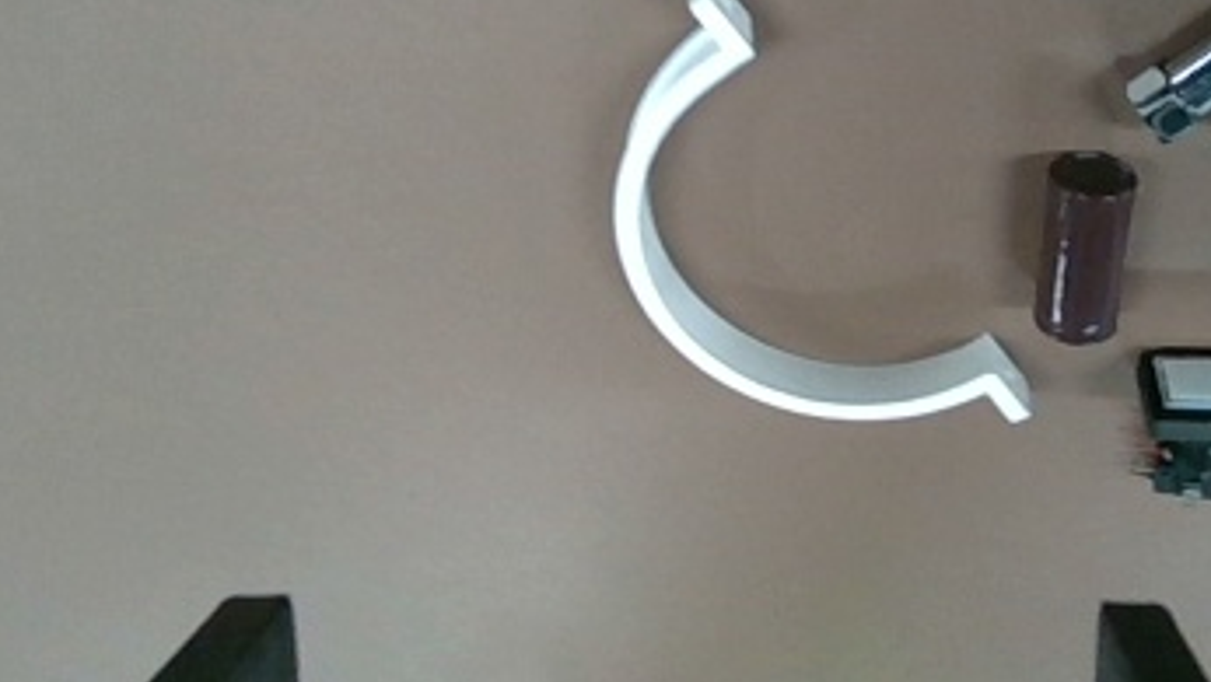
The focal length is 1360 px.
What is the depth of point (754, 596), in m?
0.576
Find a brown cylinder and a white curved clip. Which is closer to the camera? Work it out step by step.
Brown cylinder: pixel (1093, 187), depth ≈ 44.3 cm
White curved clip: pixel (743, 361), depth ≈ 49.3 cm
Depths: 44.3 < 49.3
Closer to the camera: brown cylinder
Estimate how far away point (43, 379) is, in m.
0.537
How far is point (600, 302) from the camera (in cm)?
50.4
